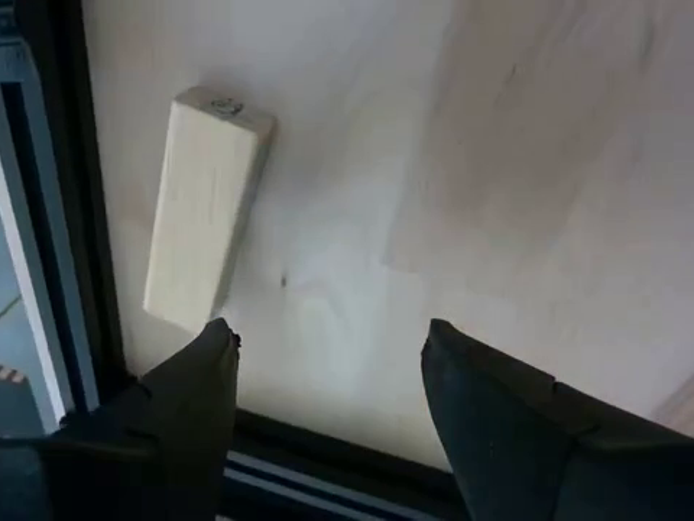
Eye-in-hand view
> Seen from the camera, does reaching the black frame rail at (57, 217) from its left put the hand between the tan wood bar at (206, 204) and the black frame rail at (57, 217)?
No
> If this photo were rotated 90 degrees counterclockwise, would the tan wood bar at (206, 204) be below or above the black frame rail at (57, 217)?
Above
